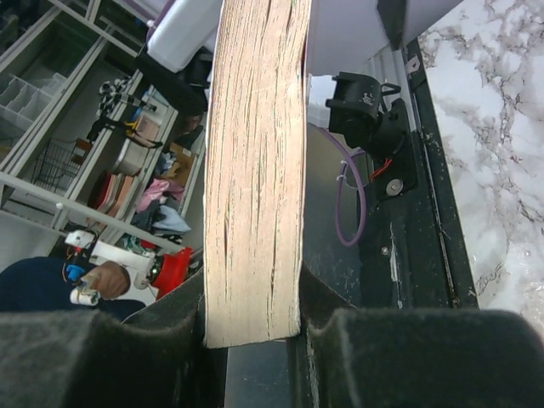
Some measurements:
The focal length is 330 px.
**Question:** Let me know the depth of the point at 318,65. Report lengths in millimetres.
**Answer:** 764

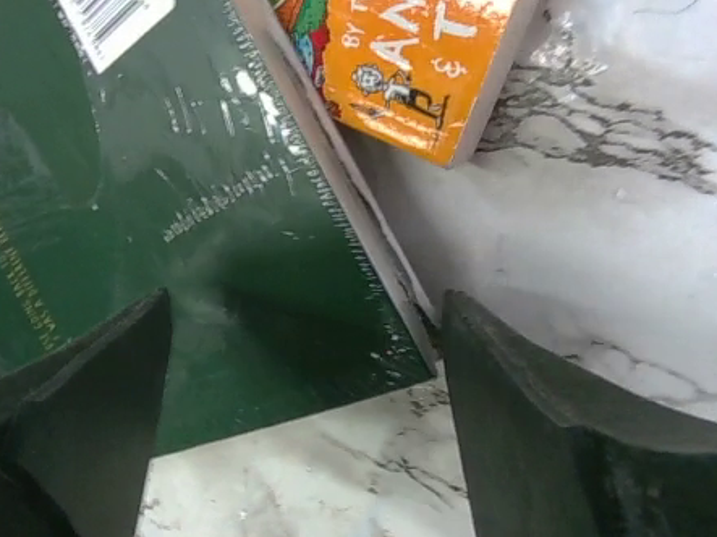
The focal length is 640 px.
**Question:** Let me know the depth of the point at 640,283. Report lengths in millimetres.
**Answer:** 149

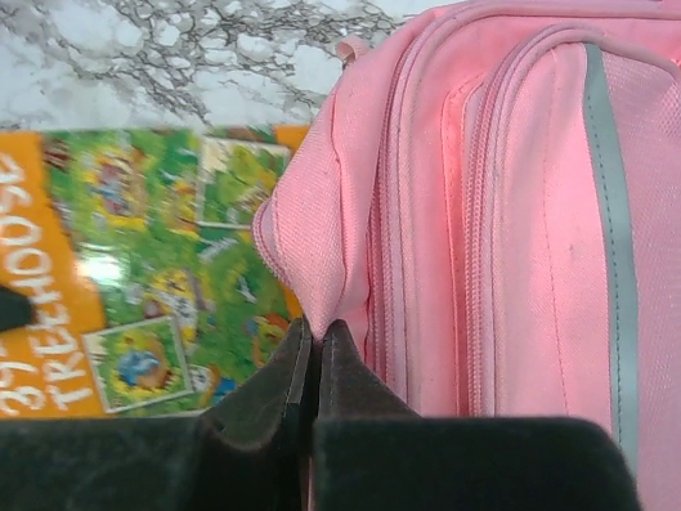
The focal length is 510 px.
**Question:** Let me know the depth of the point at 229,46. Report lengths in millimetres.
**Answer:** 470

